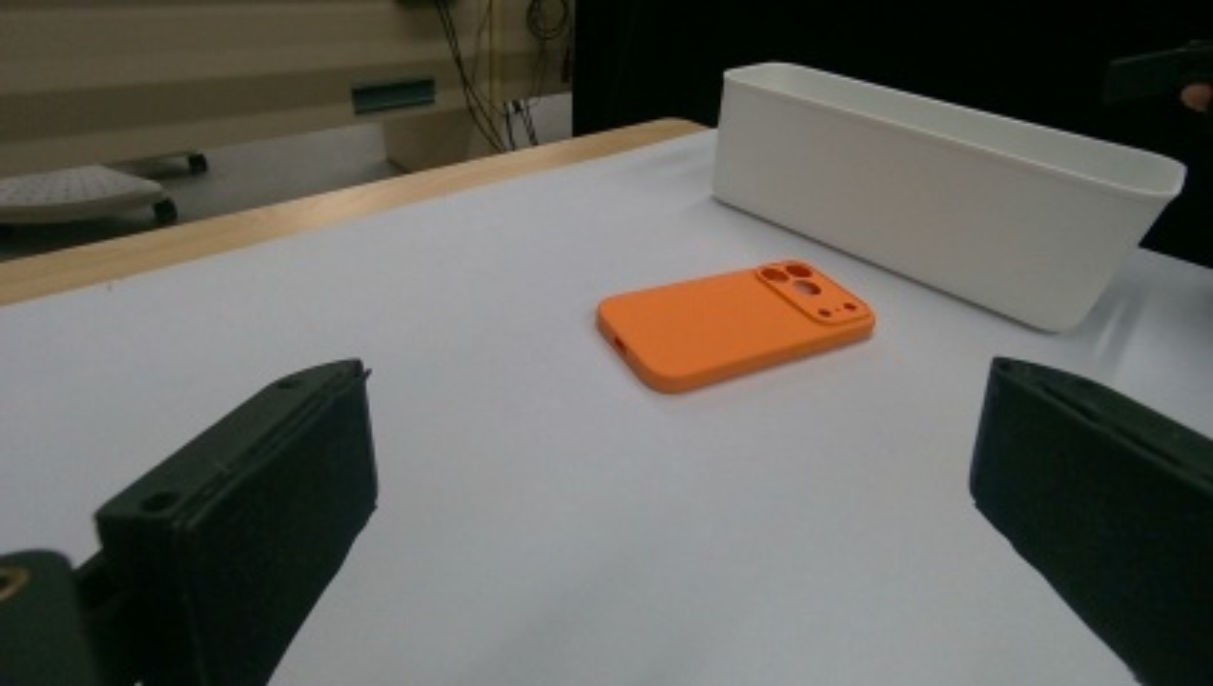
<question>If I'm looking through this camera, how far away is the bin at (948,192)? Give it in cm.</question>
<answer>around 37.2 cm</answer>
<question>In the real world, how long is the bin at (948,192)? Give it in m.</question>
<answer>around 0.260 m</answer>
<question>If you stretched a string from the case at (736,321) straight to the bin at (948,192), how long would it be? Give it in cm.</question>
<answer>around 16.2 cm</answer>
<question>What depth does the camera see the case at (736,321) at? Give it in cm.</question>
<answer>around 33.4 cm</answer>
